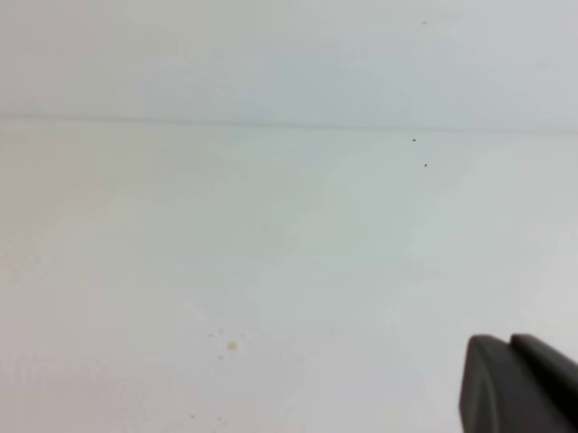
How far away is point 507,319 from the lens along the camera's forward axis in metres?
0.340

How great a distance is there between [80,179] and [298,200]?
17.2 centimetres

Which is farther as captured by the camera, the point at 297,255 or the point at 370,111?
the point at 370,111

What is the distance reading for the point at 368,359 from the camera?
310 mm

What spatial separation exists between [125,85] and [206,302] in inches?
10.80

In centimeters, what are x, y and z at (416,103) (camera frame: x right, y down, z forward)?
(13.4, -12.7, 54.0)

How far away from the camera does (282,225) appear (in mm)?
404

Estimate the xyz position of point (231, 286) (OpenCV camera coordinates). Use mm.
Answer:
(-30, 35, 351)

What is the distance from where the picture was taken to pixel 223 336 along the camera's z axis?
0.319 m

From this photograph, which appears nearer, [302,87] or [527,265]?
[527,265]

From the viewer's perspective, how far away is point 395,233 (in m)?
0.404

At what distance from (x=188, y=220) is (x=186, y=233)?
15mm

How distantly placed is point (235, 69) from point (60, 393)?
1.108ft

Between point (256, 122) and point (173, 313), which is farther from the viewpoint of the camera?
point (256, 122)

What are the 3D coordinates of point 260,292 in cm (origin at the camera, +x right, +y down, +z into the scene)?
(-1.2, 3.8, 34.8)

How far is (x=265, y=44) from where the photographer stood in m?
0.506

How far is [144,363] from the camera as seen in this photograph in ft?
0.988

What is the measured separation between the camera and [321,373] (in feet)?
0.991

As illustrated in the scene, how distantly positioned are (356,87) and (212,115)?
14.1 cm

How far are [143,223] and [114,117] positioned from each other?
17.6cm

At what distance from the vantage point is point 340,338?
32.2 centimetres
